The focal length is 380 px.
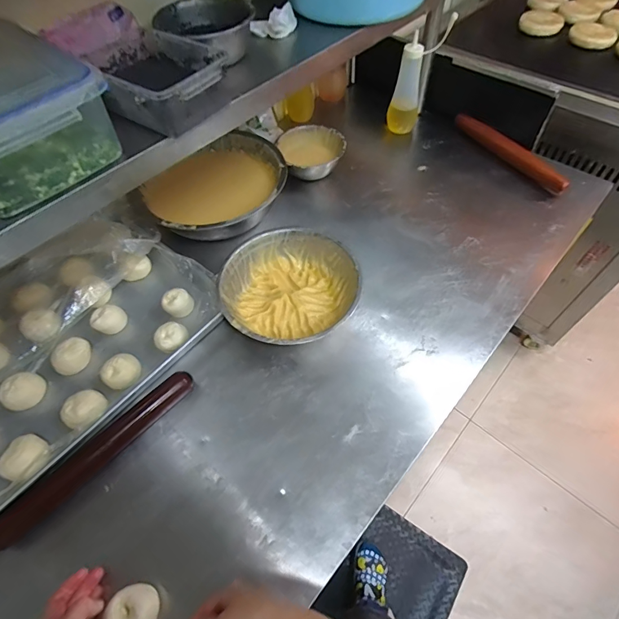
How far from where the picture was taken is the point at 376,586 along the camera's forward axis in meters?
1.104

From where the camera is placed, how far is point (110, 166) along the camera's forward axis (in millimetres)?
502

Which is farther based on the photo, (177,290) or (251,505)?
(177,290)

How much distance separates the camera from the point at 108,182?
0.509 m

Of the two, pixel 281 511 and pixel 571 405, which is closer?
pixel 281 511

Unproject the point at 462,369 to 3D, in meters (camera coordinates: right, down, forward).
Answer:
(0.260, 0.102, 0.639)

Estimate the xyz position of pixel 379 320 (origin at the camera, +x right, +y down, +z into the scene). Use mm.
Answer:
(129, 20, 697)

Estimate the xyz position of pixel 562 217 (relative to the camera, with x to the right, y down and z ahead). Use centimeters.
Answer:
(55.3, -20.0, 82.2)

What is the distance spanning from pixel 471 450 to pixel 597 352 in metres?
0.731

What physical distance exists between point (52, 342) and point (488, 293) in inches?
32.33

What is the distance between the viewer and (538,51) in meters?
1.160

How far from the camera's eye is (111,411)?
59.0 centimetres

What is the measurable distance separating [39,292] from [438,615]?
1.353 meters

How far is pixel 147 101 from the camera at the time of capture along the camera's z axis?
49.4cm

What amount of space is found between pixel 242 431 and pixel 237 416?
0.085 ft

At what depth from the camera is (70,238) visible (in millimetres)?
759

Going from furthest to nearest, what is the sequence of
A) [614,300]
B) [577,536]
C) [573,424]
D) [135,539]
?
[614,300]
[573,424]
[577,536]
[135,539]

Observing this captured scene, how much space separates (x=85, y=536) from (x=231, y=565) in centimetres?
21.4

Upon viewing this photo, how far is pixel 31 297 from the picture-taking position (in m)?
0.736

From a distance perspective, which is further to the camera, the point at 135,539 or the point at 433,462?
the point at 433,462

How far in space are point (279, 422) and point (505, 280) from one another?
50.9 centimetres

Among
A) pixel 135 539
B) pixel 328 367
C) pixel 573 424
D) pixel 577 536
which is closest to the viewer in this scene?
pixel 135 539

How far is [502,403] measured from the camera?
1484 millimetres
